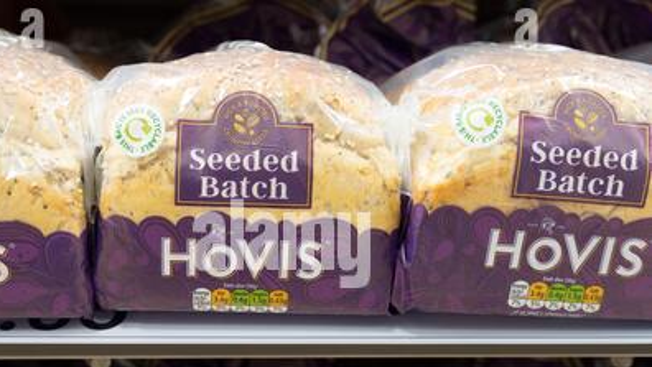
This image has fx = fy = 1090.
Looking through the camera, the purple packaging label @ (x=244, y=265) is about sixty-eight centimetres away.
The clear plastic bread bag @ (x=246, y=185) has a depth from the camera of sixty-eight centimetres.
The segment joining the green circular logo @ (x=139, y=130) and the purple packaging label @ (x=244, y=265) has a length of eleven centimetres.
